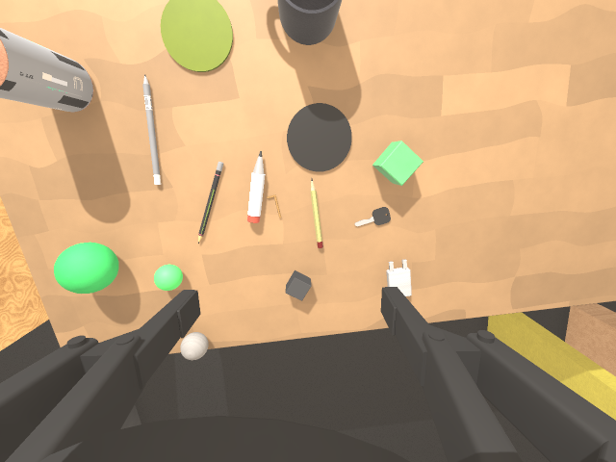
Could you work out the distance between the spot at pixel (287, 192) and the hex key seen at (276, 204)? about 24 mm
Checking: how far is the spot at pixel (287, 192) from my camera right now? about 418 mm
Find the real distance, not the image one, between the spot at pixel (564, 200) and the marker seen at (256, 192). about 485 mm
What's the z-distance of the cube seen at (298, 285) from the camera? about 425 mm
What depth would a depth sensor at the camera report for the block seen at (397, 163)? about 372 mm
